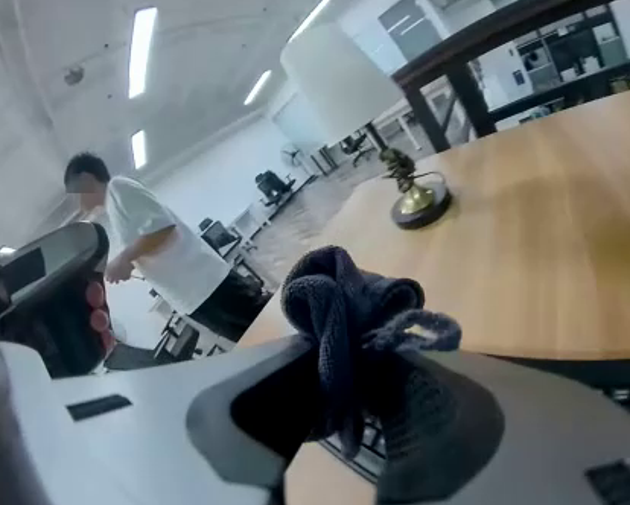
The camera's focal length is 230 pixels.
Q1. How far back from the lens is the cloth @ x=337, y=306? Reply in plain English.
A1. 9.0 centimetres, roughly.

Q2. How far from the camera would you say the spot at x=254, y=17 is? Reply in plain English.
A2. About 283.0 centimetres.

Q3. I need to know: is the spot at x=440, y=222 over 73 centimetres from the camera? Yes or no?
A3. no

